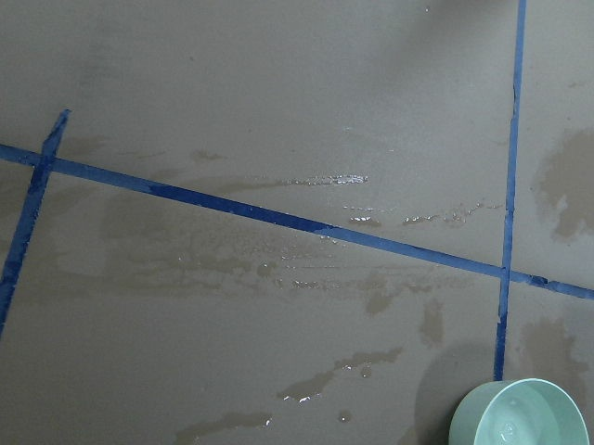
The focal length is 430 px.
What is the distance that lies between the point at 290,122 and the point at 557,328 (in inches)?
12.67

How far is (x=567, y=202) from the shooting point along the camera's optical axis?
444mm

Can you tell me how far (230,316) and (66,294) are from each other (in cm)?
11.1

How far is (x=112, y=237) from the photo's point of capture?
0.985 feet

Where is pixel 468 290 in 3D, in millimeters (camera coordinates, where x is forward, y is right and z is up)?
(390, 154, -59)

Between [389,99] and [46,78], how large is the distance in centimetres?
27.4

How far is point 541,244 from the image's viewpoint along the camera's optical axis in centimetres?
42.5

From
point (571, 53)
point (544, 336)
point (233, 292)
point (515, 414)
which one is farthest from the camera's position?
point (571, 53)

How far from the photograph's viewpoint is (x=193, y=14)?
34.2cm

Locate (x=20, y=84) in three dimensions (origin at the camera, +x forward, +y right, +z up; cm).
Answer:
(29.5, -19.0, 9.6)

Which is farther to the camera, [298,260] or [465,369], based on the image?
[465,369]

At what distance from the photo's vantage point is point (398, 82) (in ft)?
1.30

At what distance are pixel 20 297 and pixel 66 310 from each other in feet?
0.09

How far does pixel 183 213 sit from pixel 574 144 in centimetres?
41.4

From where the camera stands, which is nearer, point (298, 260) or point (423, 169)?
point (298, 260)

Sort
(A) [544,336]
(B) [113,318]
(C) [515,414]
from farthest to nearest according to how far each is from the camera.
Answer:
(A) [544,336]
(C) [515,414]
(B) [113,318]

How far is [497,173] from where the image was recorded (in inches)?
16.52

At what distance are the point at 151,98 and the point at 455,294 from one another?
0.986 feet

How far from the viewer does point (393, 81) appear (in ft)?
1.30

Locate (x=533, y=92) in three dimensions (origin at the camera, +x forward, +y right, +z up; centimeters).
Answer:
(45.0, 24.6, 13.9)

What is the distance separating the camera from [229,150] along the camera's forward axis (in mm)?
336

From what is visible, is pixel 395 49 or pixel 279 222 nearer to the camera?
pixel 279 222

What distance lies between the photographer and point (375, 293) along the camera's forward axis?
1.179 ft
